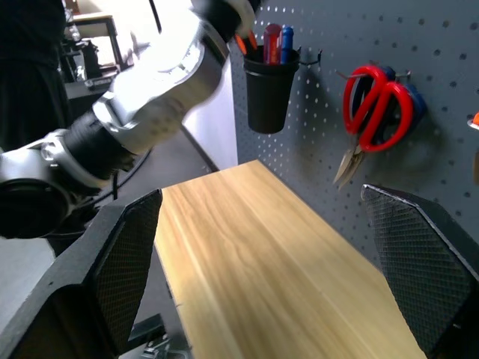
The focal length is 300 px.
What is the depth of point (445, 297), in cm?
6.4
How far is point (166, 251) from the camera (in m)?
0.52
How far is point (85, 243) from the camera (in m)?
0.07
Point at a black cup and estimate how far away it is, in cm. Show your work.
Position in the image: (268, 81)
Opposite edges: (247, 87), (290, 93)
Span in the image = √((290 - 247)² + (93 - 87)²) = 43 px
Physical span ≈ 6.4 cm
Distance = focal length · physical span / span in the image = 300 · 6.4 / 43 = 44.7 cm
